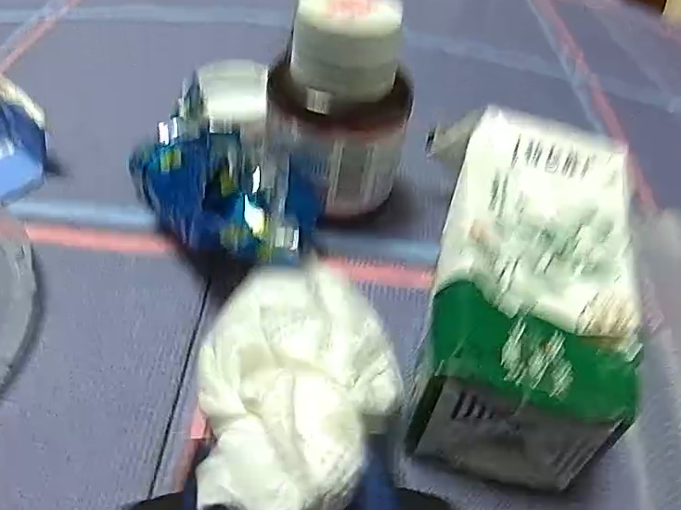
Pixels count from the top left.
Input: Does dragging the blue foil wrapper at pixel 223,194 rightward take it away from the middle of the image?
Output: no
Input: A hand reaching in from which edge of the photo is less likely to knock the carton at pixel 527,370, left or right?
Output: left
